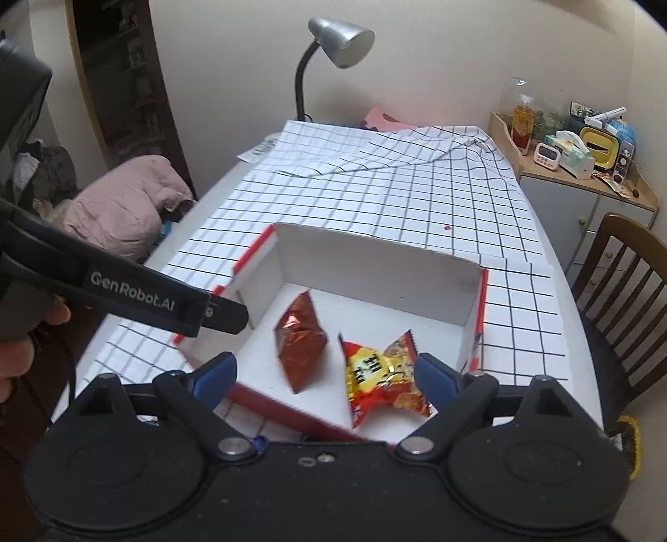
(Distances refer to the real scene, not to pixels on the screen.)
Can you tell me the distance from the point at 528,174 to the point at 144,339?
0.943m

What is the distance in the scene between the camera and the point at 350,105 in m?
0.977

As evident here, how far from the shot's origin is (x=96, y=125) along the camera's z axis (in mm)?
1503

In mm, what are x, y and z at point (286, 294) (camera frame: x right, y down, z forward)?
(-62, 16, 466)

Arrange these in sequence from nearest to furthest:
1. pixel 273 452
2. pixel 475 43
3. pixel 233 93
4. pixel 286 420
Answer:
pixel 273 452 < pixel 286 420 < pixel 475 43 < pixel 233 93

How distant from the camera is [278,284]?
1.520ft

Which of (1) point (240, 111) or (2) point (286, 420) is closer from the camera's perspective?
(2) point (286, 420)

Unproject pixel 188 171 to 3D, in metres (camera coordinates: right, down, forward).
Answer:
(-0.674, -0.544, 1.323)

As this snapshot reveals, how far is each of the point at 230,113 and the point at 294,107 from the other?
270 mm

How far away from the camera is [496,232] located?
53.5 cm

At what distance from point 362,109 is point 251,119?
16.96 inches

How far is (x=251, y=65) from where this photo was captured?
905 millimetres

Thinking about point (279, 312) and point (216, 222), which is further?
point (216, 222)

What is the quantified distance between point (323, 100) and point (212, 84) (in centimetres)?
45.4

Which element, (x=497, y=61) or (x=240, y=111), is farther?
(x=240, y=111)

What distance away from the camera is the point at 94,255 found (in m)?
0.079

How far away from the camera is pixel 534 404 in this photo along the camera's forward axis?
67 millimetres

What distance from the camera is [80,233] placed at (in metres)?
0.871

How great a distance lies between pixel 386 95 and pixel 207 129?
0.740m

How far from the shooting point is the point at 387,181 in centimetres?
69.4

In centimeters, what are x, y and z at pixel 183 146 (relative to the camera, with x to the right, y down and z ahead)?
(-65.9, -62.9, 120.5)

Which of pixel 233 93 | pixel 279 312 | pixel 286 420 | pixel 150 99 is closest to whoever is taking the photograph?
pixel 286 420

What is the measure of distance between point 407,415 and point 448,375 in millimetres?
245
